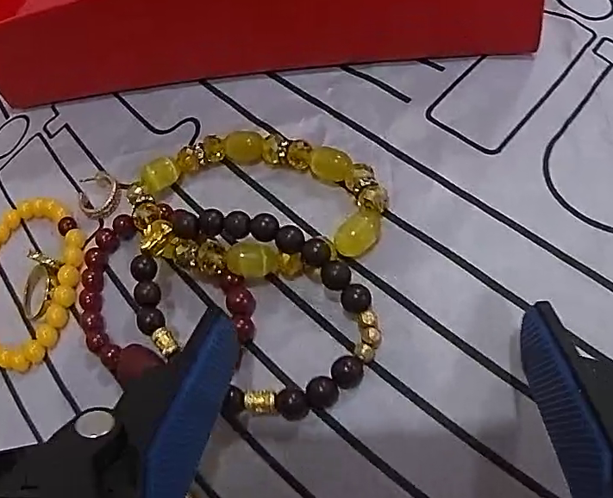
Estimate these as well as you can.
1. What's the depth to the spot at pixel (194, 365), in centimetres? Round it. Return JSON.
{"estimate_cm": 10}
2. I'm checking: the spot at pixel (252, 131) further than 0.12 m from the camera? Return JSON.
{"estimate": true}
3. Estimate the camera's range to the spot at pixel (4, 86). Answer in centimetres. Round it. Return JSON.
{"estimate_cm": 21}
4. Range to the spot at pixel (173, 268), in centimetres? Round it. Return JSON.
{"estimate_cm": 17}
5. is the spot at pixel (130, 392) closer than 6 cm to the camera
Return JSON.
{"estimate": false}
